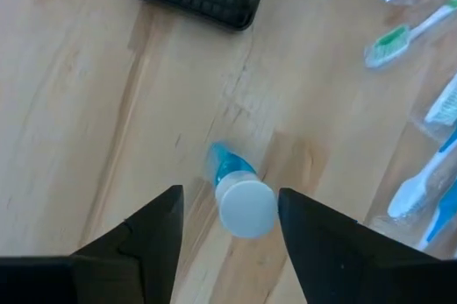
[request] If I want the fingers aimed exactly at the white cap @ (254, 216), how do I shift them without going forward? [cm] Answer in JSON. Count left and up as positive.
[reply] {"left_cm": -0.8, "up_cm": -0.3}
